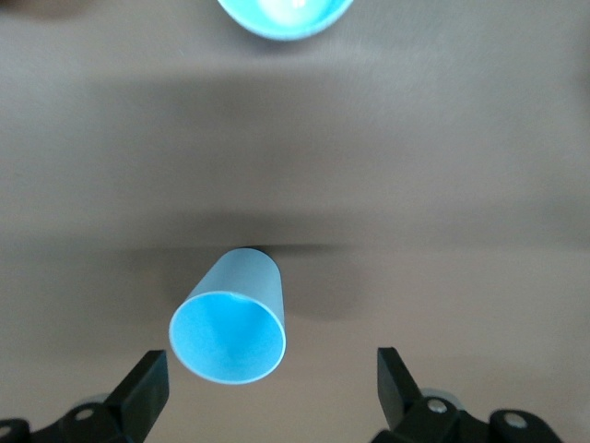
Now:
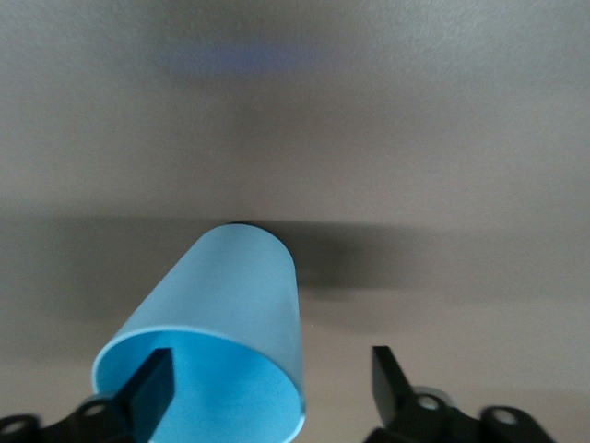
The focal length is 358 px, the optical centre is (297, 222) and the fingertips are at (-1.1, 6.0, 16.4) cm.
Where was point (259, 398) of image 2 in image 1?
[261, 348]
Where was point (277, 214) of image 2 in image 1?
[271, 239]
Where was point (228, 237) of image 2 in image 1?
[238, 255]
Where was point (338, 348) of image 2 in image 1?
[313, 332]
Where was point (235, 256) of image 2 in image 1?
[245, 263]
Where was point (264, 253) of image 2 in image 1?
[262, 263]
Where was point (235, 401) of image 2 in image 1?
[247, 352]
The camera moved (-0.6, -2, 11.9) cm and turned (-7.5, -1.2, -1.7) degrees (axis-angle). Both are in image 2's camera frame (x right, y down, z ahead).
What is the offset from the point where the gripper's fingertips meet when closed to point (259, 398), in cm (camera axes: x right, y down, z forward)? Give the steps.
Same point in image 1: (261, 348)
Lens distortion: small
With the camera's turn undone = (261, 348) rotated by (7.5, 1.2, 1.7) degrees = (267, 296)
Parallax in y = 296 − 398 = -102 px
Pixels from centre = 296 − 222 = 74 px
Depth = (focal length × move down − pixels from centre × move ahead) ÷ parallax = (358 × (-2) − 74 × 11.9) ÷ (-102) = (-716 − 880.6) ÷ (-102) = -1596.6 ÷ (-102) = 15.7 cm
Right of the camera = (x − centre x) × depth ÷ focal length = (259 − 297) × 15.7 ÷ 358 = -1.7 cm
Down from the camera = (y − centre y) × depth ÷ focal length = (398 − 222) × 15.7 ÷ 358 = 7.7 cm
Offset = (right, down, depth) − fingertips = (-1.7, 7.7, 15.7) − (-1.1, 6.0, 16.4) = (-0.6, 1.7, -0.7) cm
Between the fingers? maybe
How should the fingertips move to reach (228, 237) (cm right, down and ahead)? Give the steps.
Same point in image 1: (238, 255)
Lens distortion: small
With the camera's turn undone = (238, 255) rotated by (7.5, 1.2, 1.7) degrees = (246, 206)
Parallax in y = 206 − 237 = -31 px
Pixels from centre = 206 − 222 = -16 px
Depth = (focal length × move down − pixels from centre × move ahead) ÷ parallax = (358 × (-2) − (-16) × 11.9) ÷ (-31) = (-716 − (-190.4)) ÷ (-31) = -525.6 ÷ (-31) = 17.0 cm
Right of the camera = (x − centre x) × depth ÷ focal length = (228 − 297) × 17.0 ÷ 358 = -3.3 cm
Down from the camera = (y − centre y) × depth ÷ focal length = (237 − 222) × 17.0 ÷ 358 = 0.7 cm
Offset = (right, down, depth) − fingertips = (-3.3, 0.7, 17.0) − (-1.1, 6.0, 16.4) = (-2.2, -5.3, 0.6) cm
Between the fingers? no
